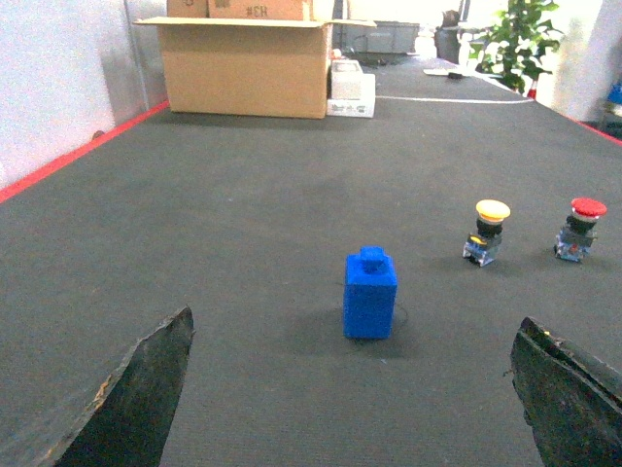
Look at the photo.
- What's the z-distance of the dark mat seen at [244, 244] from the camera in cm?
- Roughly 54.7 cm.
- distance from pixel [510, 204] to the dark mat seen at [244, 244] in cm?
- Roughly 46.0 cm.
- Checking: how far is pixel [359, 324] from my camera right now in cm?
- Roughly 38.5 cm.
